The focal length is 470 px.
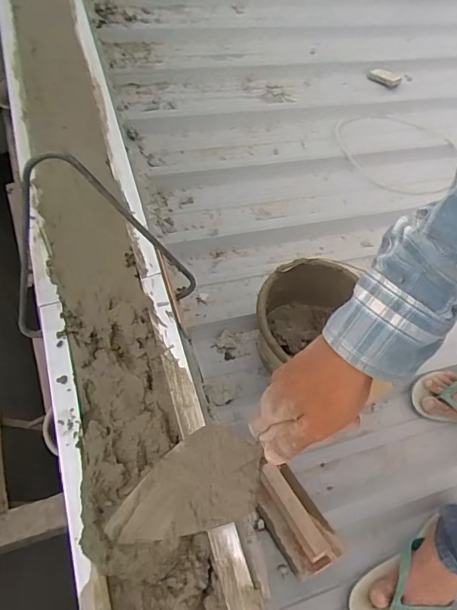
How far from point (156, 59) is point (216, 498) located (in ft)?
4.724

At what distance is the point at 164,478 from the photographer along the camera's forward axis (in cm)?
42.3

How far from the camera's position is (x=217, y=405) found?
0.898m

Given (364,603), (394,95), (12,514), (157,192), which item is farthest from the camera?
(12,514)

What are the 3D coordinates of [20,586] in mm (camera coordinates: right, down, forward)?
(-1020, 1384, 2300)

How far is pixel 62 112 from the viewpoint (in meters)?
0.710

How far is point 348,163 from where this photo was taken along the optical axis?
1.354 metres

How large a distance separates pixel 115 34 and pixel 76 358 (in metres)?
1.363

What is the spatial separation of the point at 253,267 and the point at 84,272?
600 mm

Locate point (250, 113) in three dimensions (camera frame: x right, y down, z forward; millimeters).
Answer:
(65, -578, 1411)

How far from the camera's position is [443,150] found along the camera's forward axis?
1.439m

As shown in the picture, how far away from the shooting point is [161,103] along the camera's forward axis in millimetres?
1369

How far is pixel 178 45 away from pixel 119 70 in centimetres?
26.0

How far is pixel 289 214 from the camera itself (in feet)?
4.008

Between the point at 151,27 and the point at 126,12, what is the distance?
4.12 inches

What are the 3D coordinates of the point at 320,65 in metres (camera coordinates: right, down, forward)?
(0.320, -0.834, 1.632)

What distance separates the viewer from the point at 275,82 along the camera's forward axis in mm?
1517

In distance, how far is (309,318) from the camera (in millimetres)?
981

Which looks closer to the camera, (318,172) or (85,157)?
(85,157)

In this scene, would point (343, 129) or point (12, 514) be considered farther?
point (12, 514)

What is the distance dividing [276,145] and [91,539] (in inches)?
46.69

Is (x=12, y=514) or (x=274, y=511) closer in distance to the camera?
(x=274, y=511)

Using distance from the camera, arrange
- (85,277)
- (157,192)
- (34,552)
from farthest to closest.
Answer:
(34,552), (157,192), (85,277)
